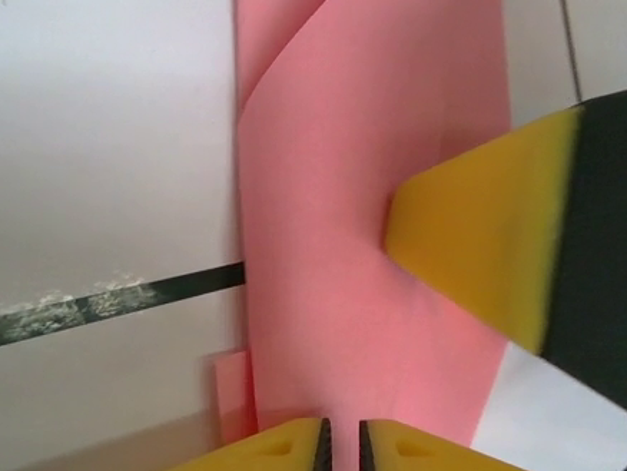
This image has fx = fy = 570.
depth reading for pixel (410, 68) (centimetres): 13.3
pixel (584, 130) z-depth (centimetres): 7.7
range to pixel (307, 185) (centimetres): 11.1
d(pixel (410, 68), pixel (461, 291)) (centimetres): 6.5
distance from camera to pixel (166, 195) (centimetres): 9.5
